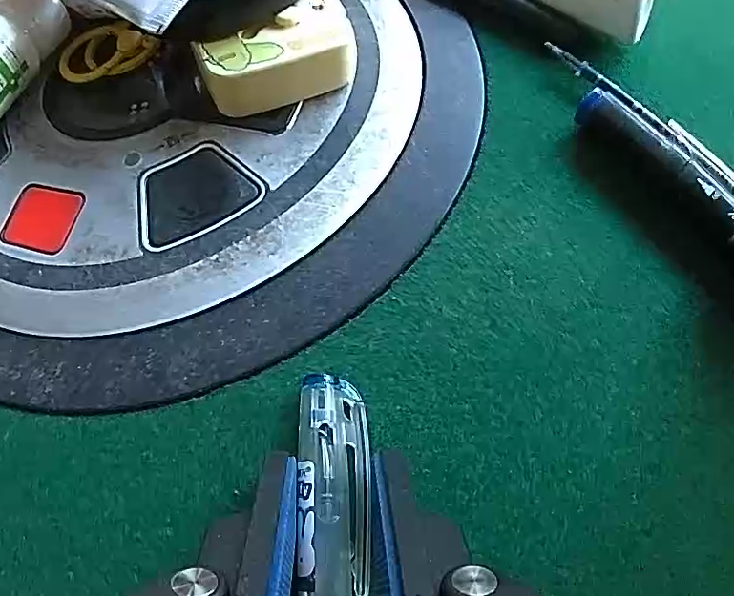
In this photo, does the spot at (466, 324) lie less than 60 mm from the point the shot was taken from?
No.
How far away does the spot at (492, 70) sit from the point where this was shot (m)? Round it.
0.17 m.
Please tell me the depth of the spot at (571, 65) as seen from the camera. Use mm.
167 mm.
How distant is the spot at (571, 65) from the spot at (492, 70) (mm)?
26 mm.
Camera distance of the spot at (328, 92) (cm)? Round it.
17 cm.
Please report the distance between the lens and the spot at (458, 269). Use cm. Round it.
14 cm.
